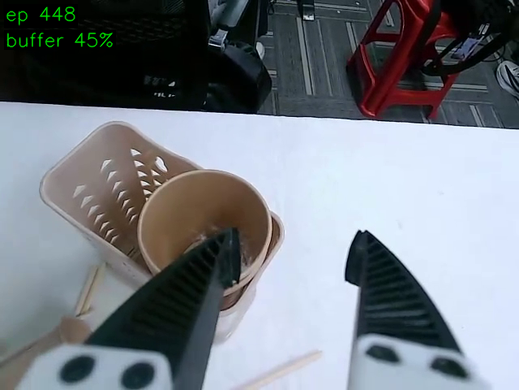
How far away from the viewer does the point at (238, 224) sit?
About 25.6 cm
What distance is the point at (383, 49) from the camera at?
About 144.7 cm
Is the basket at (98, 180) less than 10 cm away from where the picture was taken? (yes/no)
No
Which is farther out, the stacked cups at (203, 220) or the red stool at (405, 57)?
The red stool
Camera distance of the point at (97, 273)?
About 36.2 cm
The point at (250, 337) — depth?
About 34.7 cm
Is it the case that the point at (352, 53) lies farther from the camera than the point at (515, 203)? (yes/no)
Yes
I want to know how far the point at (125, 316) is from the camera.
About 9.2 cm
